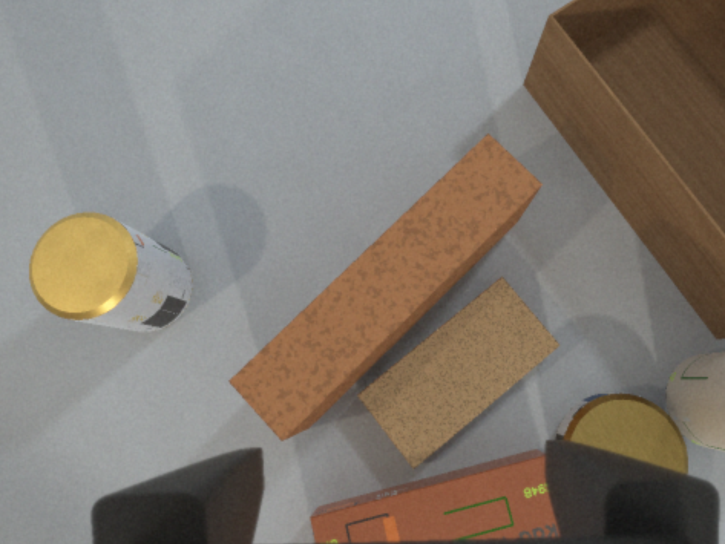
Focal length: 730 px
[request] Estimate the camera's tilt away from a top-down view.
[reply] 9 degrees
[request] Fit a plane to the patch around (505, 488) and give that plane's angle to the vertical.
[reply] 90 degrees
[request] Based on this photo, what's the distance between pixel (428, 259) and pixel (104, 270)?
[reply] 19.4 centimetres
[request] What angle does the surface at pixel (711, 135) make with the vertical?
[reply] 90 degrees
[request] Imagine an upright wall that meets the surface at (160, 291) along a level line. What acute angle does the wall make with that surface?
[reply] 0 degrees
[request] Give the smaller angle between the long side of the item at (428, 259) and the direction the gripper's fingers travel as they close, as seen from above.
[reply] 43 degrees
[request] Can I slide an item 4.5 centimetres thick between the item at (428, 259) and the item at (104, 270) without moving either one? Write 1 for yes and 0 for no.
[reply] 1
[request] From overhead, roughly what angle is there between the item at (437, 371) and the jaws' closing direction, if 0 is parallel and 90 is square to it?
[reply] 37 degrees
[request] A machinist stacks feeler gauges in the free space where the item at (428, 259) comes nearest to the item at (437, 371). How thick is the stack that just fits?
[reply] 0.8 centimetres
